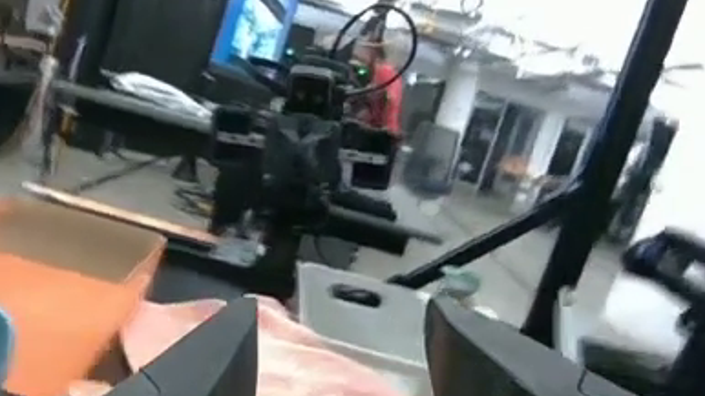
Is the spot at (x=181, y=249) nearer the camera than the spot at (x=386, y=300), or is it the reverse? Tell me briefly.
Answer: That's the spot at (x=386, y=300).
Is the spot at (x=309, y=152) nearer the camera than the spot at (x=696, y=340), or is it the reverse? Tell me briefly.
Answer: That's the spot at (x=309, y=152).
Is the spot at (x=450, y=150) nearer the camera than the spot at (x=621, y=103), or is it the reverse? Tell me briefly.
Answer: That's the spot at (x=621, y=103).
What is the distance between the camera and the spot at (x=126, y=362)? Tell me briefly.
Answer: The spot at (x=126, y=362) sits about 0.474 m away.
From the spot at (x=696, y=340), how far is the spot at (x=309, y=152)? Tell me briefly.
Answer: Looks like 0.634 m.
